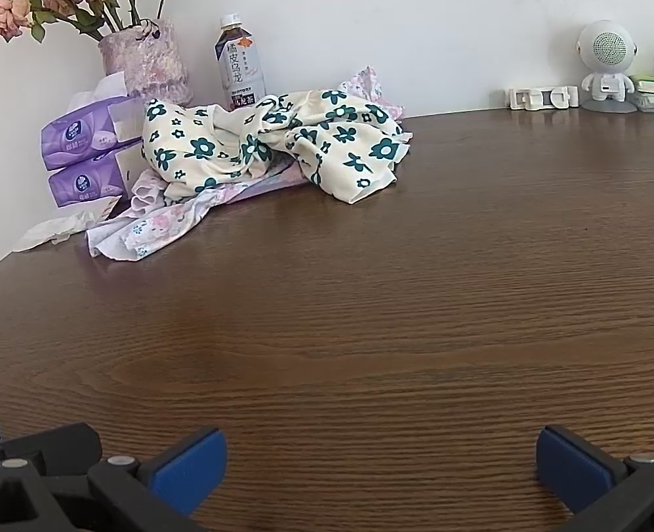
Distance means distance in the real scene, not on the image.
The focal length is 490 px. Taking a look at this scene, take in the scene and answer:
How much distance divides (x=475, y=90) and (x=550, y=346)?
0.588 metres

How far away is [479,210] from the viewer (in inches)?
13.04

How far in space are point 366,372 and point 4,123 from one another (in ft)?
3.518

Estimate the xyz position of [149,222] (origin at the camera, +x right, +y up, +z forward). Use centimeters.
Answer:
(-17.0, 4.4, 44.7)

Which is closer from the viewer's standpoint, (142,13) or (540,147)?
(540,147)

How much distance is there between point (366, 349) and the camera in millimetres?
215

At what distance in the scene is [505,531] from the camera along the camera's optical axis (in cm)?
11.9

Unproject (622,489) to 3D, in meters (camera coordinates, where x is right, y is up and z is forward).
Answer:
(0.050, -0.037, 0.066)

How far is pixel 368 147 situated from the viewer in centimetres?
45.6

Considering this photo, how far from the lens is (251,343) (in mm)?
240

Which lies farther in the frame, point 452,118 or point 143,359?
point 452,118

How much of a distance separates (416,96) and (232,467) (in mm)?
652

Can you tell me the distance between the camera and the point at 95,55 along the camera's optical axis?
2.531 ft

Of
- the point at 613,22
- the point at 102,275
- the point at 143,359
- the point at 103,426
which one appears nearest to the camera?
the point at 103,426

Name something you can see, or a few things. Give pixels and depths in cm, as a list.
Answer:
- white robot figurine (607,63): 55.6 cm

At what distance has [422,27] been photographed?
2.145 ft

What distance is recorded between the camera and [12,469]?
7.3 centimetres

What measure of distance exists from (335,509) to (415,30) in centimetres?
68.0
